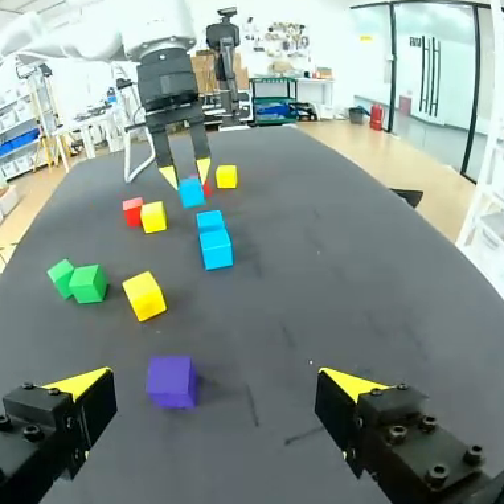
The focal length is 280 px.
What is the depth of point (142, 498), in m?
0.139
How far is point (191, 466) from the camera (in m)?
0.158
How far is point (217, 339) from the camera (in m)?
0.239
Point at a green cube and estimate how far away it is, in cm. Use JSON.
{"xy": [89, 283], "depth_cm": 26.4}
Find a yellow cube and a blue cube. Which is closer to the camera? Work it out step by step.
Yellow cube: pixel (142, 290), depth ≈ 24.8 cm
Blue cube: pixel (214, 244), depth ≈ 29.3 cm
Compare the depths: 24.8 < 29.3
Closer to the camera: yellow cube
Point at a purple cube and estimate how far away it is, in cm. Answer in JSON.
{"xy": [171, 377], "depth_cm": 18.1}
